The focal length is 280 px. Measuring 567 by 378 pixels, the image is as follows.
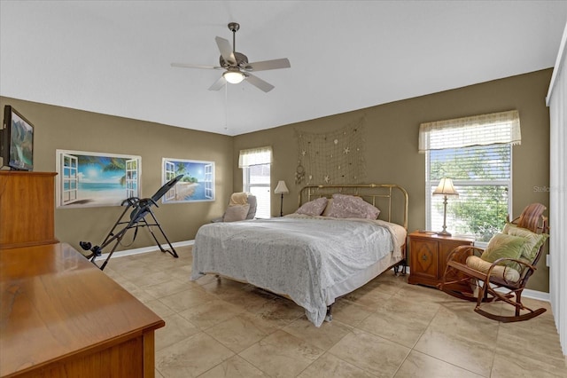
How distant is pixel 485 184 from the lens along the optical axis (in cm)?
351

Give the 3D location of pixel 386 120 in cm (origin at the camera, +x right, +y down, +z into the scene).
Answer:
(160, -107, 434)

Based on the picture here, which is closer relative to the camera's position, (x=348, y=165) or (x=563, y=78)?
(x=563, y=78)

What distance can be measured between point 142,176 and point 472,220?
5464 millimetres

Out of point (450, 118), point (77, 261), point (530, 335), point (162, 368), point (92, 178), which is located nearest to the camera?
point (77, 261)

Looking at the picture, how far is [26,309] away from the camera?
924 millimetres

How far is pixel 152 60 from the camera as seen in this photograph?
141 inches

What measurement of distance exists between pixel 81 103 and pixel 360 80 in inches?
168

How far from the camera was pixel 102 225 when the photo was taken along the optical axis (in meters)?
4.88

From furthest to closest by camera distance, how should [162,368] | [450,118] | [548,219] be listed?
[450,118]
[548,219]
[162,368]

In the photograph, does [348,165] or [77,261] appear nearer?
[77,261]

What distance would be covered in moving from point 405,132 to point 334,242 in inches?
92.1

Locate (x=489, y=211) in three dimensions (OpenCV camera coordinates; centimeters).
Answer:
(258, 28, 350)

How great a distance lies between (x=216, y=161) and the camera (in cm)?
653

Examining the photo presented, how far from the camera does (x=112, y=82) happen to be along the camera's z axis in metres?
3.96

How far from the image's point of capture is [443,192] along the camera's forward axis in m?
3.39

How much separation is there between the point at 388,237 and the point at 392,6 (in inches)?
97.9

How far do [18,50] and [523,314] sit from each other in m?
6.03

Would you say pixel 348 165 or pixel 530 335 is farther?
pixel 348 165

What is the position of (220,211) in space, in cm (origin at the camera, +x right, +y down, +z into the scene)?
(-151, 54, 665)

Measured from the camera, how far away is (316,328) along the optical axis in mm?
2469

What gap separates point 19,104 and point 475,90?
631 cm

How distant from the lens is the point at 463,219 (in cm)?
368
